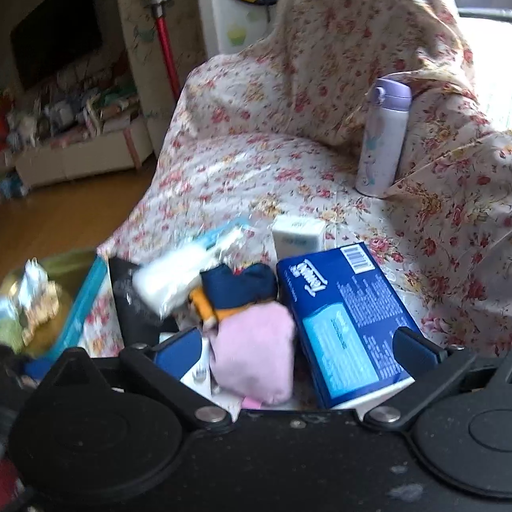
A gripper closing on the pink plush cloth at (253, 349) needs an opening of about 7.0 cm.
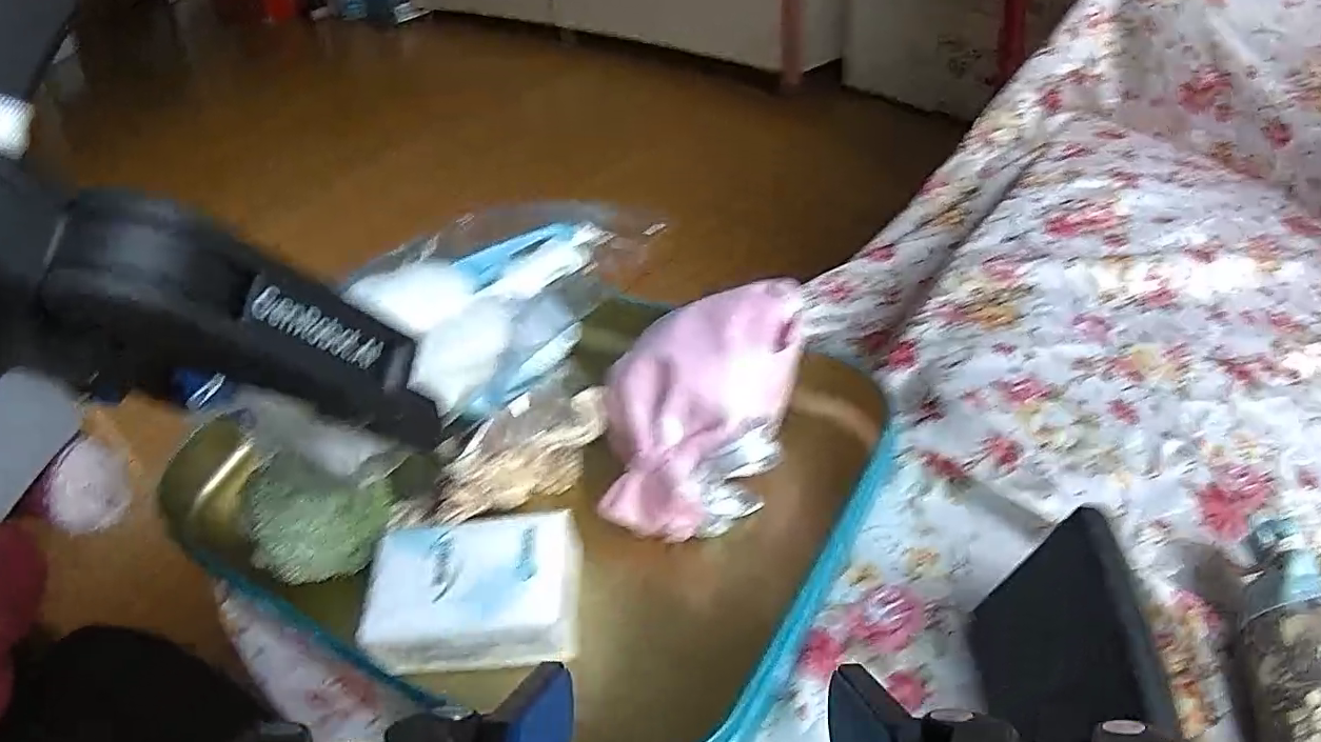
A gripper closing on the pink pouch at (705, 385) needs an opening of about 6.9 cm.
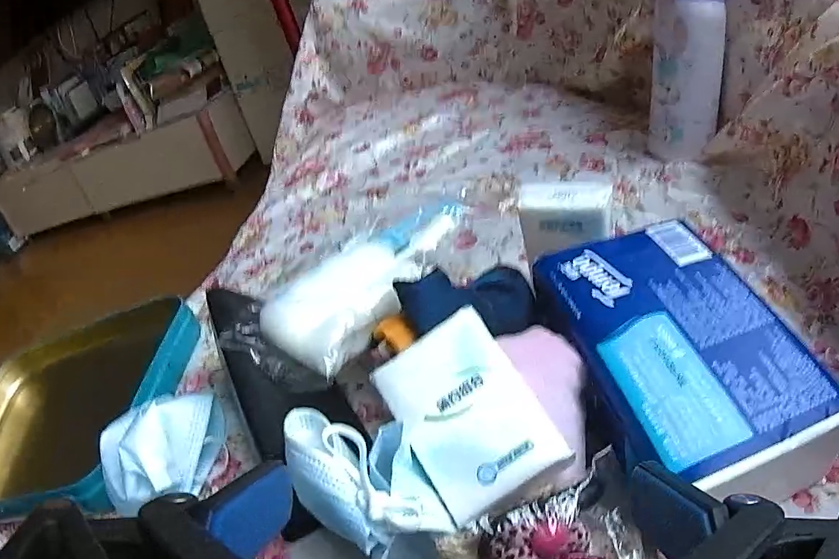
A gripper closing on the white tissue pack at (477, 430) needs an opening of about 5.2 cm.
